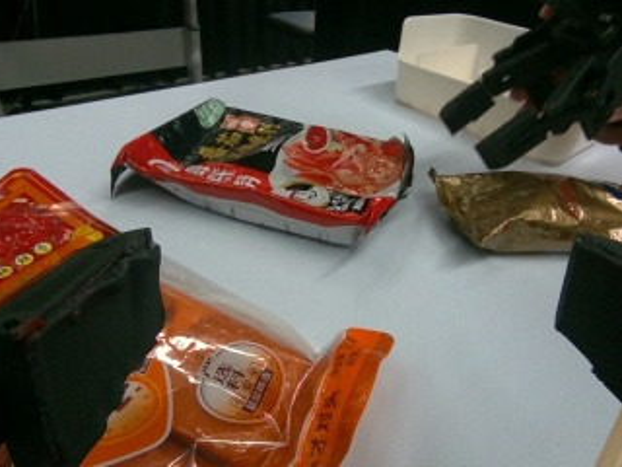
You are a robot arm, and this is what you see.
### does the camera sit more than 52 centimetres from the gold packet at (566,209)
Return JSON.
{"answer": false}

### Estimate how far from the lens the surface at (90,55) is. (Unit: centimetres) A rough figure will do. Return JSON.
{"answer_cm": 157}

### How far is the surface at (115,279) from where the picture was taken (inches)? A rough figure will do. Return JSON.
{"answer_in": 3}

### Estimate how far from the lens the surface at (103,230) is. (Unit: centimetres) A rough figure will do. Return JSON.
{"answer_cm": 26}

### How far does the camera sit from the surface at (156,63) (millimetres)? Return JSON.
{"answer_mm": 1752}

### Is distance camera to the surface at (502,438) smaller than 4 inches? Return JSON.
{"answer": false}

